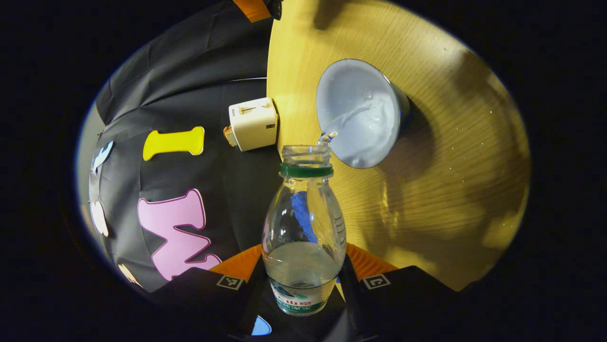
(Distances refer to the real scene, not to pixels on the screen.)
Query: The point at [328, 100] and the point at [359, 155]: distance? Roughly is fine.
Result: About 48 millimetres, straight-line.
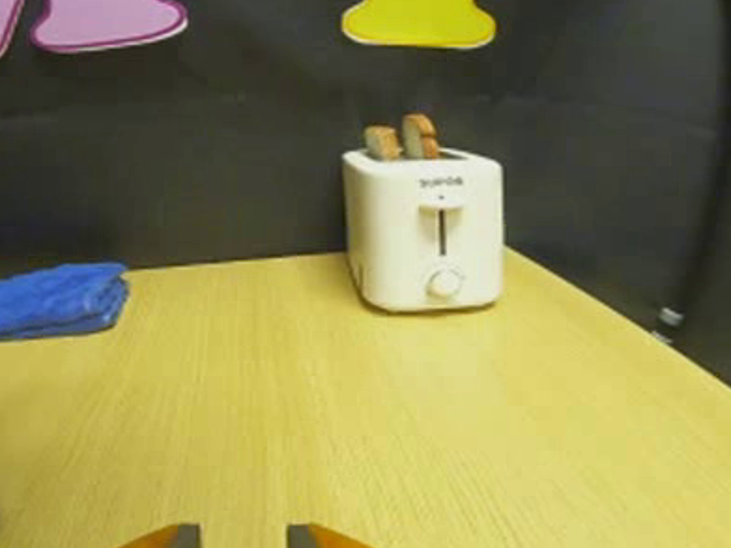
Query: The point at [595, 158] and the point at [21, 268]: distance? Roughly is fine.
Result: About 714 millimetres, straight-line.
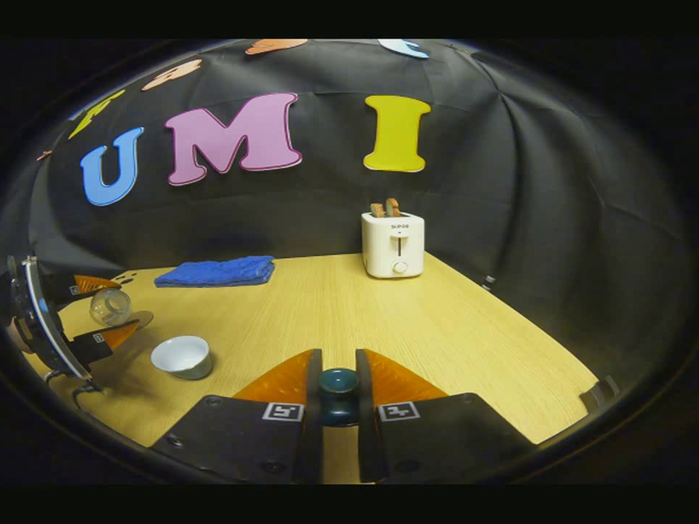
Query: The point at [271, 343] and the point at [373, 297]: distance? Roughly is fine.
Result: About 224 millimetres, straight-line.
